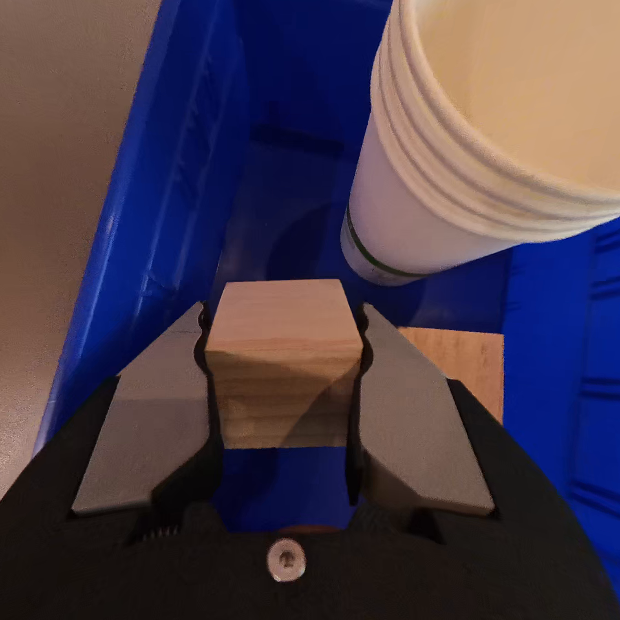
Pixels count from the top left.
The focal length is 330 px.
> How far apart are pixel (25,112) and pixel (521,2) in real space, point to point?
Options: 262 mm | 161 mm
262 mm
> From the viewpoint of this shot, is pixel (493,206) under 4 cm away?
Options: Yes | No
No
